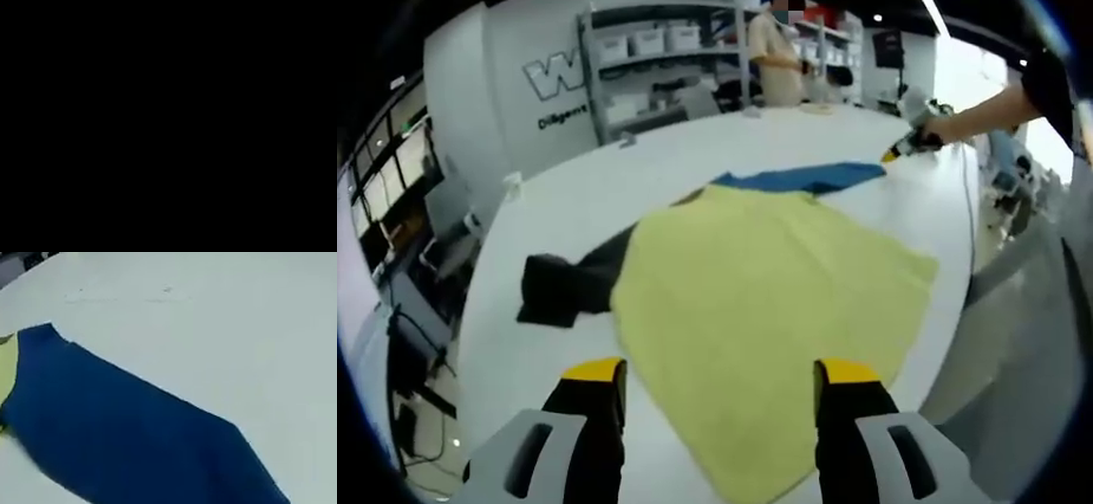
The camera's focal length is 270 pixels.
Question: Any idea how far pixel [304, 306] is from the blue garment at [127, 453]? In mm, please. Tell me briefly.
Answer: Roughly 304mm in a straight line.

Question: What's the camera's distance to the blue garment at [127, 453]? In mm, please. Tell me briefly.
Answer: 204mm or so.

Question: Say the depth of pixel [138, 361]. In mm, please. Tell me briefly.
Answer: Roughly 296mm.

Question: Seen from the camera, which is farther off, pixel [304, 306] or pixel [109, 463]? Tell me briefly.
Answer: My answer is pixel [304, 306].

Question: Estimate how far from the lens pixel [149, 354] is. In mm, please. Tell me briefly.
Answer: Its depth is about 302mm.

